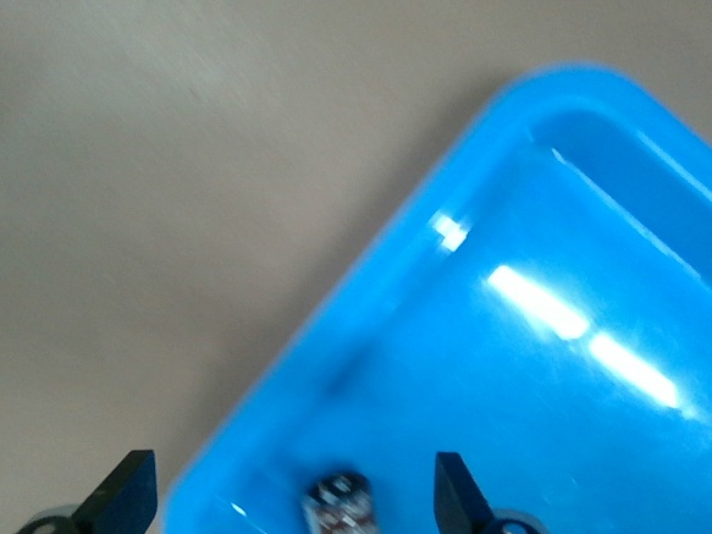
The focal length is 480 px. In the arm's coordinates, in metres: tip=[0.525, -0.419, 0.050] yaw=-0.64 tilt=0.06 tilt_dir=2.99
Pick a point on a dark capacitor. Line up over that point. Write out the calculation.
Dark capacitor: at (346, 528)
Where the gripper would land: (308, 422)
Gap right in the image: about 0.017 m
Gap up in the image: about -0.037 m
Image right, in the arm's axes = (cos(yaw), sin(yaw)) = (cos(-0.64), sin(-0.64)) = (0.802, -0.597)
Image up, in the arm's axes = (-sin(yaw), cos(yaw)) = (0.597, 0.802)
Move = gap right * image right + gap up * image up = 0.017 * (0.802, -0.597) + (-0.037) * (0.597, 0.802) = (-0.008, -0.040) m
Goal = tip + move = (0.525, -0.419) + (-0.008, -0.040) = (0.517, -0.459) m
Length of the move = sqrt((-0.008)^2 + (-0.040)^2) = 0.041 m
Already lined up (within 0.02 m)? 0.041 >= 0.02, so no
